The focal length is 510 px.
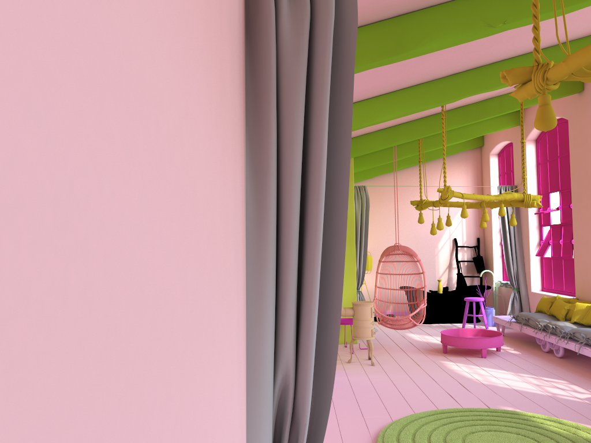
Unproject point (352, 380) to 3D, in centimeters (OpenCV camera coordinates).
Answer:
(67, 182, 606)

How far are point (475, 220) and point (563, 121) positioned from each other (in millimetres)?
3560

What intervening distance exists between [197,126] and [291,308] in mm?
936

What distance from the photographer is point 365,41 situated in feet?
11.5

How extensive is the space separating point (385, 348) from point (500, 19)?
5547mm

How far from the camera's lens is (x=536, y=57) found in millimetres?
2649

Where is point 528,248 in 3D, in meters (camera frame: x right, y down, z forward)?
(4.33, 0.39, 9.52)

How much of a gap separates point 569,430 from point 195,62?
453 centimetres

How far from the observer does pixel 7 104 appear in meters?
0.30

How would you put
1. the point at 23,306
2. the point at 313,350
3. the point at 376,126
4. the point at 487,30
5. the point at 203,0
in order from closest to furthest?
the point at 23,306 → the point at 203,0 → the point at 313,350 → the point at 487,30 → the point at 376,126

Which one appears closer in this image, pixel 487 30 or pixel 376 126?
pixel 487 30

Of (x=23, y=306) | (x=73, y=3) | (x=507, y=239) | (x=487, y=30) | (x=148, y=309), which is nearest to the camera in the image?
(x=23, y=306)

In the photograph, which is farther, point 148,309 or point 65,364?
point 148,309

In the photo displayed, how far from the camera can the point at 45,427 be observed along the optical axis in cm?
33

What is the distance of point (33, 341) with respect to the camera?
319 millimetres

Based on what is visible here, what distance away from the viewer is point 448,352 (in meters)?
7.57

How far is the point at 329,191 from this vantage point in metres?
1.81

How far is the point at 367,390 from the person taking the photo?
5.66 metres

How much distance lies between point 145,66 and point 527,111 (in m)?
10.1

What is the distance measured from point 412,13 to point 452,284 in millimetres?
9062

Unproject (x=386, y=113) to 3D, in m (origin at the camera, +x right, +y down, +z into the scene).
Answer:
(0.99, -1.23, 5.55)

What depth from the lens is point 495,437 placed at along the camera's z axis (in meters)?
4.05

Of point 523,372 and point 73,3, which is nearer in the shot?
point 73,3
